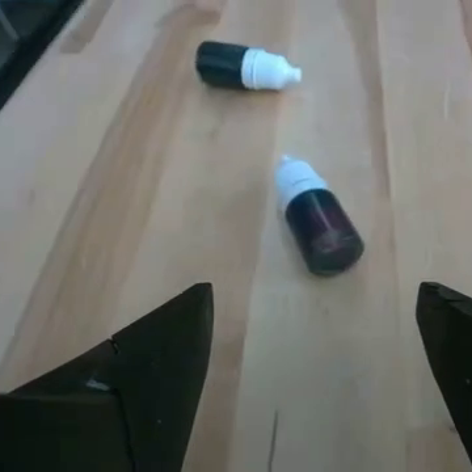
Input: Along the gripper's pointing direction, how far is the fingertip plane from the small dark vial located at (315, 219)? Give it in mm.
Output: Roughly 30 mm.
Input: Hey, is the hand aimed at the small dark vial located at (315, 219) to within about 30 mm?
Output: Yes
